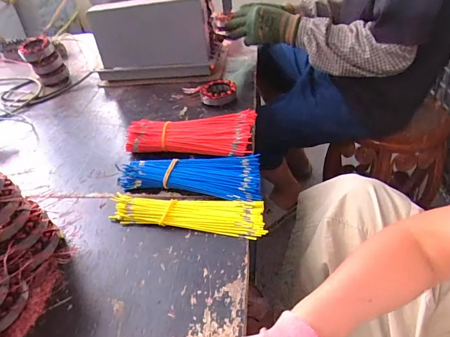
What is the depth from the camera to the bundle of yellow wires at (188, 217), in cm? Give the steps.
Edge pixels: (109, 216), (264, 224)
Physical size across the line of sight ~ 24.6 cm
Size in pixels = sqrt((264 - 109)**2 + (224 - 216)**2) = 155 px
Focal length ~ 340 px
Depth = focal length * physical size / size in pixels = 340 * 24.6 / 155 = 54.0 cm
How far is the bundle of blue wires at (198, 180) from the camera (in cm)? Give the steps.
Edge pixels: (118, 178), (260, 178)
Physical size across the line of sight ~ 25.0 cm
Size in pixels = 260 - 118 = 142 px
Depth = focal length * physical size / size in pixels = 340 * 25.0 / 142 = 59.9 cm
